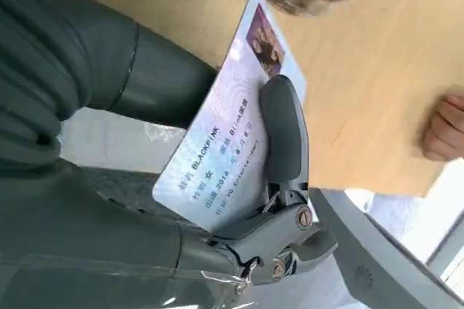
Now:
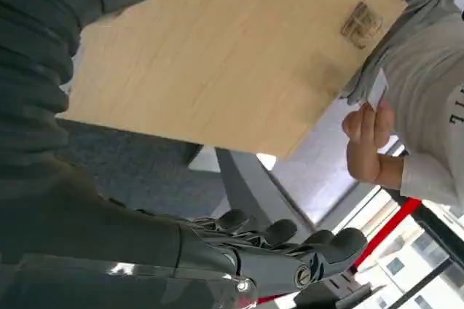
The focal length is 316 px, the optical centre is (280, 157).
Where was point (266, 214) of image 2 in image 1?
[381, 263]
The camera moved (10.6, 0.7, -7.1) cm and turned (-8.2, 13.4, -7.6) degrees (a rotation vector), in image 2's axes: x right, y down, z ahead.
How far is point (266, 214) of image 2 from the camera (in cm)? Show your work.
Match in image 1: (381, 263)
Lens distortion: small
With the camera's turn undone = (381, 263) rotated by (8.2, -13.4, 7.6) degrees = (291, 218)
Shift in x = 291 - 266 = 25 px
Pixels from centre = 291 - 280 = 11 px
Depth = (focal length * move right - pixels from centre * move ahead) / shift = (316 * 10.6 - 11 * (-7.1)) / 25 = (3349.6 - (-78.1)) / 25 = 3427.7 / 25 = 137.1 cm
